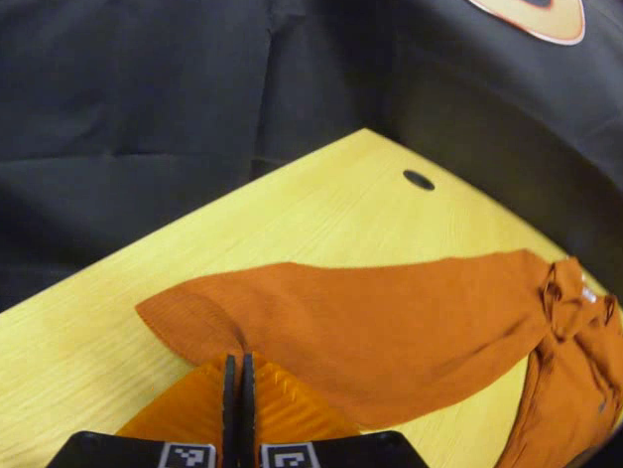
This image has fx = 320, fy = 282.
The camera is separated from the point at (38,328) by 11.5 cm.
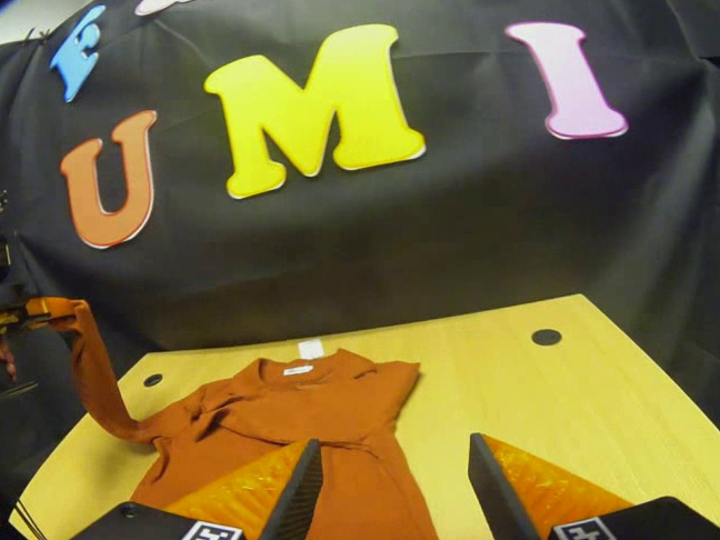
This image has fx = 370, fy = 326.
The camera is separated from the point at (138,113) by 56.4 cm.
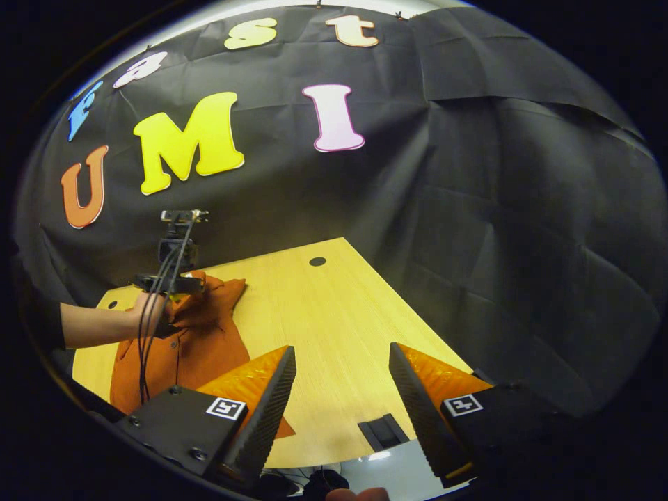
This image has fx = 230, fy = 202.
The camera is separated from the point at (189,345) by 38.0 cm.
